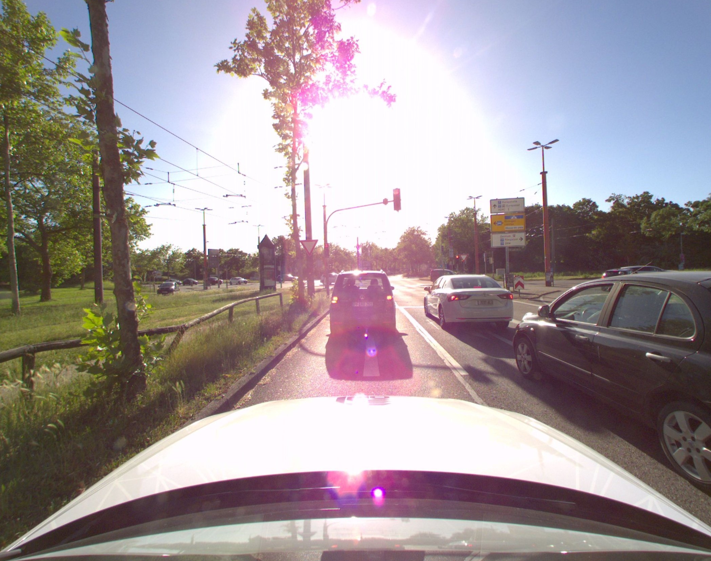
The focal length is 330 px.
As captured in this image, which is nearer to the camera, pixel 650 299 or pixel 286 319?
pixel 650 299

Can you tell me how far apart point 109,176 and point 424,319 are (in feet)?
29.1

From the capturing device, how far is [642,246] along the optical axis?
59.5 metres

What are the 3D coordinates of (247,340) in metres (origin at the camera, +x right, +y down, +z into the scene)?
(-2.21, 1.21, 6.78)

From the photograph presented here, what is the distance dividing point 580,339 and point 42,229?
36.9 meters

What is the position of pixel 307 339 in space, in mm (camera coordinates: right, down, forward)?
(-1126, 1374, 7762)

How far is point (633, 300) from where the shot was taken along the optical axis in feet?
10.4

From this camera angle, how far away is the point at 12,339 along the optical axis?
7.90 meters

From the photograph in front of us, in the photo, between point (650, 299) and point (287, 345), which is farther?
point (287, 345)

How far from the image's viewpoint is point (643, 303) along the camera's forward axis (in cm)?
316

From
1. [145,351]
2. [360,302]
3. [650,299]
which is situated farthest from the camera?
[360,302]

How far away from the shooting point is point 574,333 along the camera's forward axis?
3.62 meters

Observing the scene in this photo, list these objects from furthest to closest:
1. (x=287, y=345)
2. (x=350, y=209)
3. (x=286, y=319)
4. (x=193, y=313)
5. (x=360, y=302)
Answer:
(x=350, y=209)
(x=193, y=313)
(x=286, y=319)
(x=360, y=302)
(x=287, y=345)

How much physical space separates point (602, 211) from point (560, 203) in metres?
9.30

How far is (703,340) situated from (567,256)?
7450cm

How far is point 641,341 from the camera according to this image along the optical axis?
2.76 m

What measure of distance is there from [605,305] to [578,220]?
67.8 m

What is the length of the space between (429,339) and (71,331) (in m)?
9.45

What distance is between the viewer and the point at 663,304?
2.97 meters

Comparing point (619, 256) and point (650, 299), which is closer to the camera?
point (650, 299)

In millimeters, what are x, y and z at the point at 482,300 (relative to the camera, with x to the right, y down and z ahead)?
(3178, 488, 8176)

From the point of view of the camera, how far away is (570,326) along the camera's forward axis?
3811 millimetres

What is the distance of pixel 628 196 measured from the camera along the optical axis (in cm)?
6113
